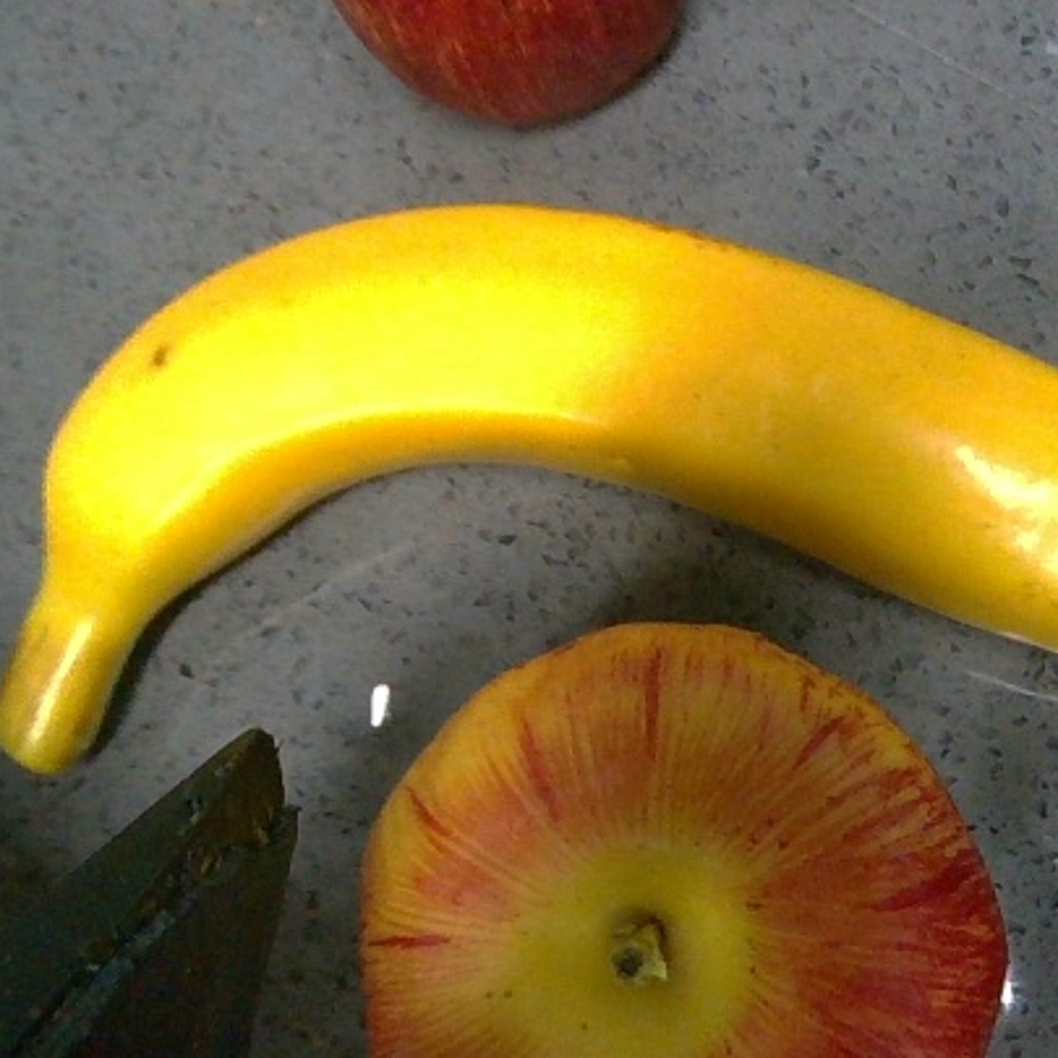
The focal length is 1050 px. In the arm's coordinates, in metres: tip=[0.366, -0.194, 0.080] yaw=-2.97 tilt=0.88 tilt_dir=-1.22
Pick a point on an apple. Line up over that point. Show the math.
Apple: pixel (683, 889)
Where the gripper would land: (693, 741)
Gap right in the picture: about 0.000 m
Gap up in the picture: about -0.014 m
Picture right, in the arm's axes = (cos(yaw), sin(yaw)) = (cos(-2.97), sin(-2.97)) = (-0.985, -0.171)
Picture up, in the arm's axes = (-sin(yaw), cos(yaw)) = (0.171, -0.985)
Move = gap right * picture right + gap up * picture up = 0.000 * (-0.985, -0.171) + (-0.014) * (0.171, -0.985) = (-0.002, 0.014) m
Target = tip + move = (0.366, -0.194) + (-0.002, 0.014) = (0.364, -0.180) m
Distance to move = sqrt((-0.002)^2 + 0.014^2) = 0.014 m
Already lined up (within 0.02 m)? 0.014 < 0.02, so yes
